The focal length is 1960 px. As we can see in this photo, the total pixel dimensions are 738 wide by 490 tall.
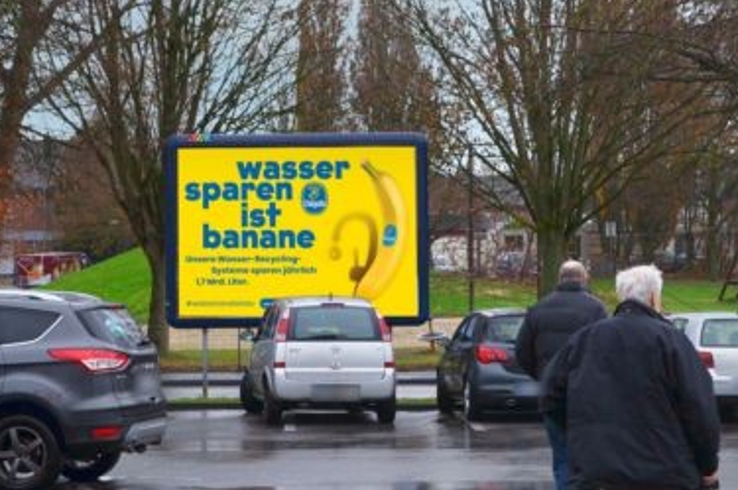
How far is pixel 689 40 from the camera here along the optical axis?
27203 millimetres

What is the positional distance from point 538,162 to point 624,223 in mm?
30161

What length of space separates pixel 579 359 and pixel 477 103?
30173 millimetres

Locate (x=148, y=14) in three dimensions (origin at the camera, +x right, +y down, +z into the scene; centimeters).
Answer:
(-446, -466, 3947)

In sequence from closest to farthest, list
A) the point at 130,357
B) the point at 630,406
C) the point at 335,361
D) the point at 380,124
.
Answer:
the point at 630,406, the point at 130,357, the point at 335,361, the point at 380,124

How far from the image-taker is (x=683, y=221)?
230ft

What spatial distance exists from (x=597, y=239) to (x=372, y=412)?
45686mm

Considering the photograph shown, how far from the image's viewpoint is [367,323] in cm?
2552

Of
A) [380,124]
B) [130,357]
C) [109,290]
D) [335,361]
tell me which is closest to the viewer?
[130,357]

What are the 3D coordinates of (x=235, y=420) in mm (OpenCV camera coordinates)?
(-1864, 2437, 27288)

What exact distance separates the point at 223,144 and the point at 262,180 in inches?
34.8

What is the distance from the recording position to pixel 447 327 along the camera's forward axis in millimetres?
55511

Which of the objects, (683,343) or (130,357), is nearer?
(683,343)

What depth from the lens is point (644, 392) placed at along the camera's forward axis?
876cm

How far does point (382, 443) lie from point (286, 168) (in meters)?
10.5

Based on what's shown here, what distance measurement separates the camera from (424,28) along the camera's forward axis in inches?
1537

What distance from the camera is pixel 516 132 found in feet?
128

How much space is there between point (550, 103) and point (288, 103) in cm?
952

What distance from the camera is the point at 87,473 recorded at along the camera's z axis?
731 inches

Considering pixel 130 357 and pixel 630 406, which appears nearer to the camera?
pixel 630 406

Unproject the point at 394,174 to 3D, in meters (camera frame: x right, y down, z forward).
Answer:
(0.42, -1.18, 32.42)

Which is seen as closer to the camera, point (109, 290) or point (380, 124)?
point (380, 124)

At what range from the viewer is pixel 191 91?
134 feet
